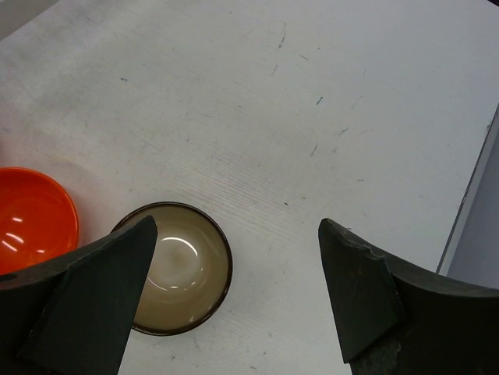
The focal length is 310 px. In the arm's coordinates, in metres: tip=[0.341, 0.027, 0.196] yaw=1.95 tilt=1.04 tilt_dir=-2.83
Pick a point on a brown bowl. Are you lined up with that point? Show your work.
Brown bowl: at (189, 276)
Where the gripper would land if lowered vertically: (226, 231)
Offset right in the picture ≈ -0.034 m
Offset up in the picture ≈ -0.045 m
Picture right, in the arm's axes = (cos(yaw), sin(yaw)) = (cos(1.95), sin(1.95)) = (-0.370, 0.929)
Picture up, in the arm's axes = (-sin(yaw), cos(yaw)) = (-0.929, -0.370)
Move = offset right × picture right + offset up × picture up = -0.034 × (-0.370, 0.929) + (-0.045) × (-0.929, -0.370) = (0.054, -0.015) m
New position = tip + move = (0.341, 0.027) + (0.054, -0.015) = (0.395, 0.012) m
Distance to move = √(0.054² + (-0.015)²) = 0.056 m
Lined up (within 0.02 m)? 0.056 ≥ 0.02, so no
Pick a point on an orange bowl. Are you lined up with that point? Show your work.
Orange bowl: at (39, 218)
Where the gripper would land if lowered vertically: (226, 231)
Offset right in the picture ≈ -0.174 m
Offset up in the picture ≈ 0.011 m
Picture right, in the arm's axes = (cos(yaw), sin(yaw)) = (cos(1.95), sin(1.95)) = (-0.370, 0.929)
Picture up, in the arm's axes = (-sin(yaw), cos(yaw)) = (-0.929, -0.370)
Move = offset right × picture right + offset up × picture up = -0.174 × (-0.370, 0.929) + 0.011 × (-0.929, -0.370) = (0.054, -0.166) m
New position = tip + move = (0.341, 0.027) + (0.054, -0.166) = (0.395, -0.139) m
Distance to move = √(0.054² + (-0.166)²) = 0.175 m
Lined up (within 0.02 m)? 0.175 ≥ 0.02, so no
